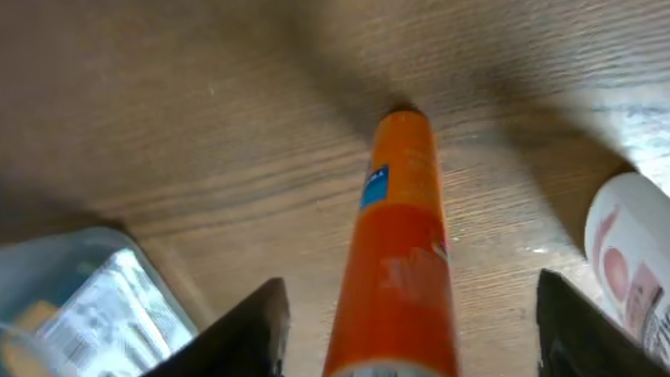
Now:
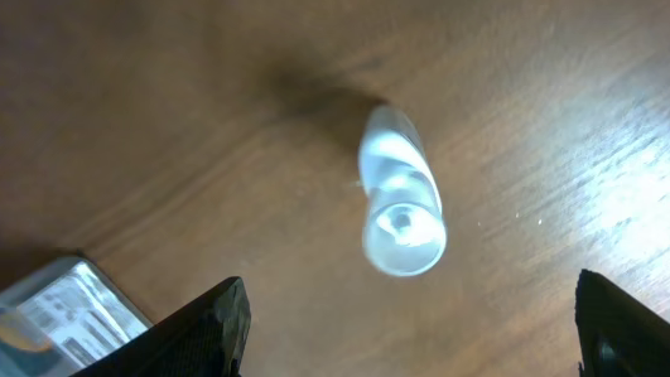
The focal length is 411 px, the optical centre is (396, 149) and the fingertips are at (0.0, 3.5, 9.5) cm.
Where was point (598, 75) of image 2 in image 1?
out of view
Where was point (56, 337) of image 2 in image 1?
[86, 373]
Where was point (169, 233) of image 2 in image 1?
[255, 235]
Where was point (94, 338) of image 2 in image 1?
[133, 366]
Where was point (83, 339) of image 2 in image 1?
[121, 371]
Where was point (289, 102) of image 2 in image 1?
[501, 124]
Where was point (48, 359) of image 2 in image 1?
out of view
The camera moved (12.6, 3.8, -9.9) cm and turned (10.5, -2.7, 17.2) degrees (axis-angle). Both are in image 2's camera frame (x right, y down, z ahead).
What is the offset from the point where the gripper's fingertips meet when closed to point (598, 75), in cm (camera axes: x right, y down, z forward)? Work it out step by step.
In image 1: out of view, so can't triangulate
Depth by eye ≈ 27.5 cm
Right of the camera ≈ 13.7 cm
Down from the camera ≈ -5.1 cm
From the fingertips = (right, down, depth) - fingertips = (13.7, -5.1, 27.5) - (0.0, 3.5, 9.5) = (13.7, -8.6, 18.0) cm
Between the fingers? no
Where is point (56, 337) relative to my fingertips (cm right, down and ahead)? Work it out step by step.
In image 1: (86, 373)
Lens distortion: small
With the camera's turn undone = (86, 373) rotated by (-10.5, 2.7, -17.2) degrees = (172, 566)
Shift in y = 566 - 337 = 229 px
Pixels from centre = 566 - 149 = 417 px
Depth = (focal length · move down - pixels from centre · move ahead) / shift = (411 · 3.8 - 417 · (-9.9)) / 229 = (1561.8 - (-4128.3)) / 229 = 5690.1 / 229 = 24.8 cm
Right of the camera ≈ -20.8 cm
Down from the camera ≈ 11.5 cm
From the fingertips = (right, down, depth) - fingertips = (-20.8, 11.5, 24.8) - (0.0, 3.5, 9.5) = (-20.8, 8.0, 15.3) cm
Between the fingers? no
